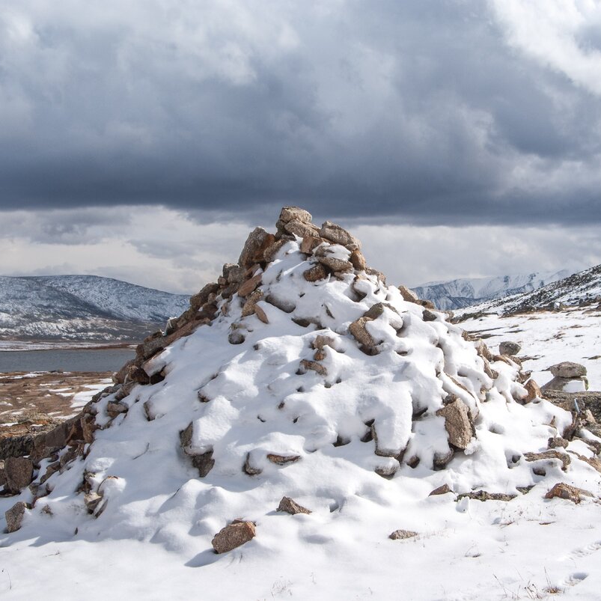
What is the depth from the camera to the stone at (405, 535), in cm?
696.1
